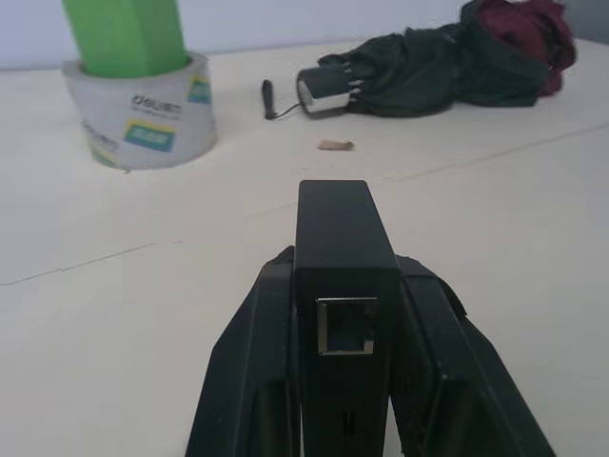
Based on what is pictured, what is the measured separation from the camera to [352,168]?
0.919 ft

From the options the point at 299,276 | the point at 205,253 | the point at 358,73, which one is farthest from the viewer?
the point at 358,73

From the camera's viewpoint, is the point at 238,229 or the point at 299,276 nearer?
the point at 299,276

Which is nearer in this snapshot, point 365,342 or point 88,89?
point 365,342

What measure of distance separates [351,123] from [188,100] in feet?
0.49

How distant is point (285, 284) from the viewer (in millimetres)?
74

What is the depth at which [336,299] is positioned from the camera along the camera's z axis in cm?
7.0

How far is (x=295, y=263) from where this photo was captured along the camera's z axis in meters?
0.07

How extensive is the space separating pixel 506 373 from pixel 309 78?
1.056ft

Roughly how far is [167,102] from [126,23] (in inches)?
2.04

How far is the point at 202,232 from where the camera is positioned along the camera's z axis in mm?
217

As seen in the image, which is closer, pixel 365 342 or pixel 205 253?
pixel 365 342

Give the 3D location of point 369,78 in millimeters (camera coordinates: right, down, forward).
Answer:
(60, -140, 345)

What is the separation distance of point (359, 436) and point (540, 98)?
445 mm

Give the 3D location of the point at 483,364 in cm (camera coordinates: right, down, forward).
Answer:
(2.9, 2.2, 6.1)

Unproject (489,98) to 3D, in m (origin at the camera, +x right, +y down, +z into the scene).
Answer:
(0.188, -0.133, 0.376)

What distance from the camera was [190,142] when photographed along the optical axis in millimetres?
277

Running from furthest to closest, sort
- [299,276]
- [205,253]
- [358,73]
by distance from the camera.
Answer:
[358,73], [205,253], [299,276]

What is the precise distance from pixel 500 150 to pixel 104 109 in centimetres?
29.7

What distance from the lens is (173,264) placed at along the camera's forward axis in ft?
0.64

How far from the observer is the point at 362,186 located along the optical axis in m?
0.10

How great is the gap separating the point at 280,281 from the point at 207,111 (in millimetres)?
244

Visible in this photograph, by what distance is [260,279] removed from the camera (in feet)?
0.25
